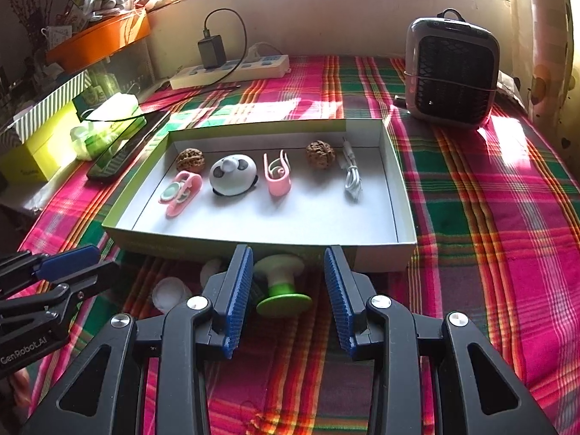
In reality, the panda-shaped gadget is 0.05 m wide.
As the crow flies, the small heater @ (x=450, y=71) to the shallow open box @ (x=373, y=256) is 0.23 m.
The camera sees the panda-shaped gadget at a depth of 0.24 m.
